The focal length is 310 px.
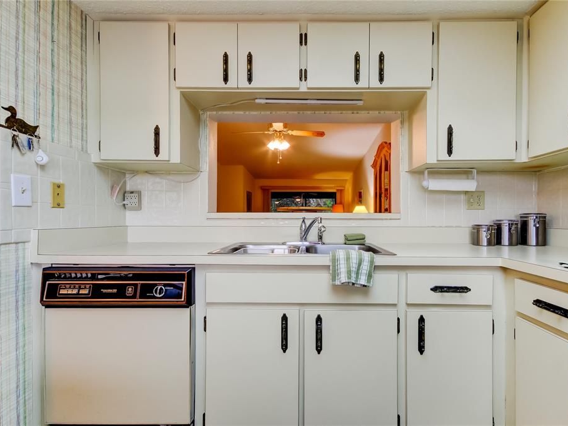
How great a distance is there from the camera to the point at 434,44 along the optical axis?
1.55m

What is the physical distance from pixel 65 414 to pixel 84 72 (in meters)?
1.59

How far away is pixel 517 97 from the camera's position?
1526 millimetres

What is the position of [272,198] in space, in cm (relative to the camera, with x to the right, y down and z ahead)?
(-30, -40, 887)

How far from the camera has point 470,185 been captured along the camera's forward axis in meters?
1.74

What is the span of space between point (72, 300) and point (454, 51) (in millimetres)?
2097

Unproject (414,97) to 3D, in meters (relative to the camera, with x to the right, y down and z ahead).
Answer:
(0.71, -0.63, 1.65)

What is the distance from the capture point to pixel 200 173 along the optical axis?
6.49 feet

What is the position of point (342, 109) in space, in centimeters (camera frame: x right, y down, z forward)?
(36, -63, 189)

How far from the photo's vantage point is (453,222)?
6.13ft

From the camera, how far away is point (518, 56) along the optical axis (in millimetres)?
1524

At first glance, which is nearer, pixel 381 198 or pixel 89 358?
pixel 89 358

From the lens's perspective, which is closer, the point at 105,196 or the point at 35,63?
the point at 35,63

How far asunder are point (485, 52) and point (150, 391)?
2220 millimetres

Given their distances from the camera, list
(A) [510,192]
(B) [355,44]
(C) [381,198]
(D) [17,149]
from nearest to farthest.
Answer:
(D) [17,149], (B) [355,44], (A) [510,192], (C) [381,198]

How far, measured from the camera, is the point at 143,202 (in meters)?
1.98

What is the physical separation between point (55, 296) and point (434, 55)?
206 cm

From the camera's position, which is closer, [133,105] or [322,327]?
[322,327]

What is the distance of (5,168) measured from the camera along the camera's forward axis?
121 centimetres

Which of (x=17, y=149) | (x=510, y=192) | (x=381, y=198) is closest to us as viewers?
(x=17, y=149)

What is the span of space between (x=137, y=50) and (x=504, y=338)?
220 cm

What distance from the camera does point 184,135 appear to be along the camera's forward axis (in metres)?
1.71

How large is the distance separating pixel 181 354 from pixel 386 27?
180cm
